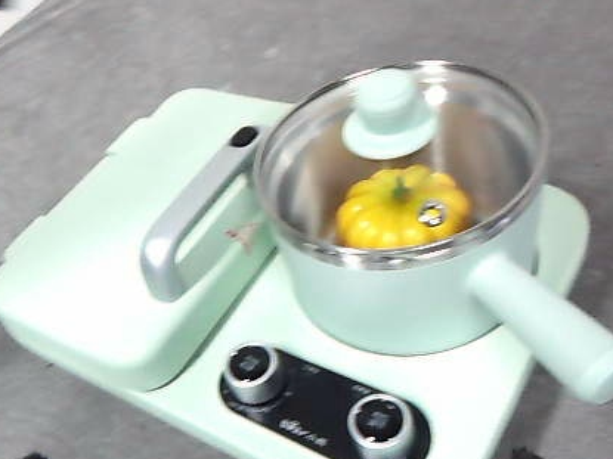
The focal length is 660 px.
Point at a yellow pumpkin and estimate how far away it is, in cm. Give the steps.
Location: (409, 205)
Endpoints: (336, 216), (467, 197)
Span in pixels = sqrt((467 - 336)**2 + (216 - 197)**2) = 132 px
Real span ~ 7.8 cm
Depth = focal length * real span / span in pixels = 660 * 7.8 / 132 = 39.0 cm
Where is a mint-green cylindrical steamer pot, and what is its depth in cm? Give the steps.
Location: (433, 297)
Endpoints: (302, 305), (538, 215)
Span in pixels = sqrt((538 - 302)**2 + (305 - 215)**2) = 253 px
Real span ~ 14.2 cm
Depth = focal length * real span / span in pixels = 660 * 14.2 / 253 = 37.0 cm
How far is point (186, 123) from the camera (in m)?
0.526
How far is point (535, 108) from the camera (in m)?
0.355
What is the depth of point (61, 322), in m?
0.426
